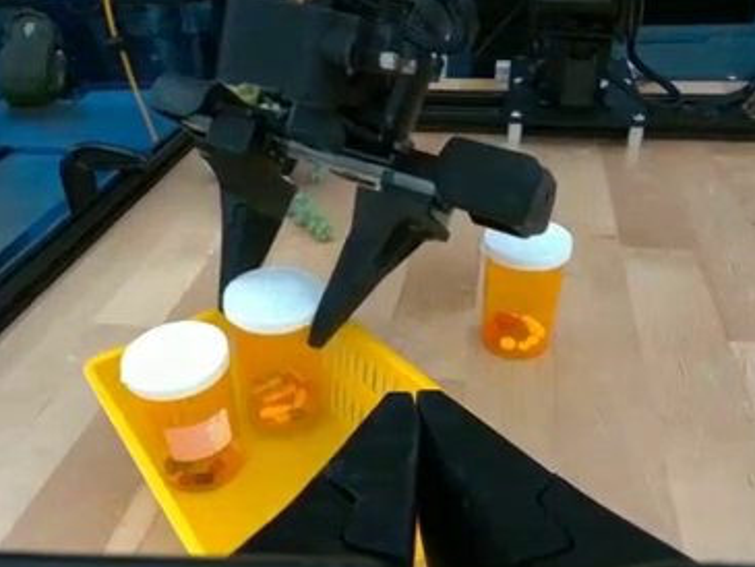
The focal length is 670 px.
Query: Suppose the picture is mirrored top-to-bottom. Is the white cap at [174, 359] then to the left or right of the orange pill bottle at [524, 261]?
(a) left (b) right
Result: (a)
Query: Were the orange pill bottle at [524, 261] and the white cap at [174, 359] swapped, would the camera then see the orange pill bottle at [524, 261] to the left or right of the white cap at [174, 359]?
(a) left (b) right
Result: (a)
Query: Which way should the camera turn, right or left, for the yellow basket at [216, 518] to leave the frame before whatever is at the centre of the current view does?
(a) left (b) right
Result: (b)
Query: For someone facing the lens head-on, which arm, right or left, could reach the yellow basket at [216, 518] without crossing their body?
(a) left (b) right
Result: (b)
